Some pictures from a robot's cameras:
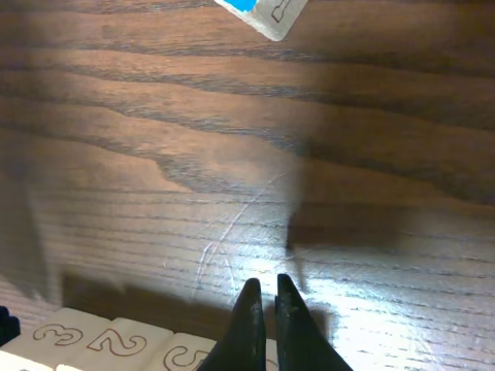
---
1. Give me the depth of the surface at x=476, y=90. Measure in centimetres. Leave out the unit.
8.7
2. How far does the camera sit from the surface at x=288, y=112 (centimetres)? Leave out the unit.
10.5
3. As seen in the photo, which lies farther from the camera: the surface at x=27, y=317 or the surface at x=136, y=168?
surface at x=27, y=317
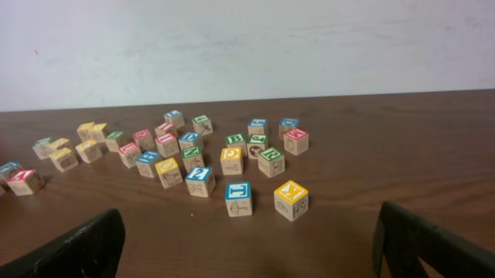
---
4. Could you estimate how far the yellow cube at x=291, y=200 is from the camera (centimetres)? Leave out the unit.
28.6
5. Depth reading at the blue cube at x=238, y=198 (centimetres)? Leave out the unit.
29.8
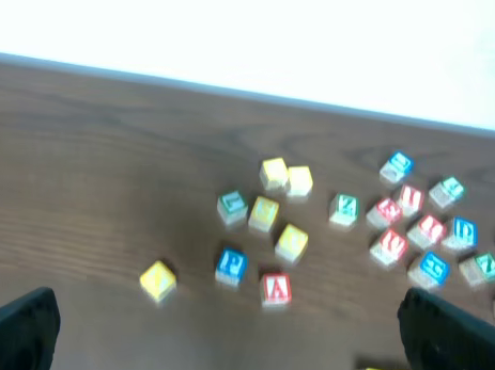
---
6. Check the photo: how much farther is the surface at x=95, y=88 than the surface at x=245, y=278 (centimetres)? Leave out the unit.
11.7
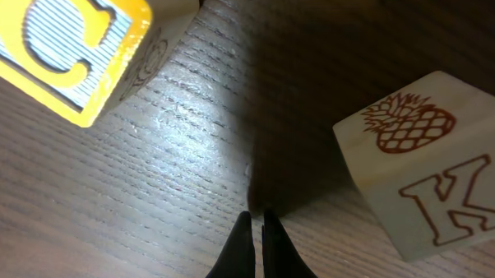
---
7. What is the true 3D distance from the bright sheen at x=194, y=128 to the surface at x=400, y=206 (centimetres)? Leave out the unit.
6.0
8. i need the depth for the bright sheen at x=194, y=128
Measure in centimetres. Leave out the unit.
8.5
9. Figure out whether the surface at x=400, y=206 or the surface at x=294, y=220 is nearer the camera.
surface at x=400, y=206
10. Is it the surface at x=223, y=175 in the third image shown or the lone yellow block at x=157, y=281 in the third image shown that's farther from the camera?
surface at x=223, y=175 in the third image shown
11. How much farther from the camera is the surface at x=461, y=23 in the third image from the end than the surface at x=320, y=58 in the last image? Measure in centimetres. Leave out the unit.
41.1
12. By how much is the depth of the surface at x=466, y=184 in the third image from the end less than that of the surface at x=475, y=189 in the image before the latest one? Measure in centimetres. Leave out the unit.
24.7
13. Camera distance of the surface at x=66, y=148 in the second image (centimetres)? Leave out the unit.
48.6
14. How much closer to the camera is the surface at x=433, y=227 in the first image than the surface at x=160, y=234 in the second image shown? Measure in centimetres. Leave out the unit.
20.8
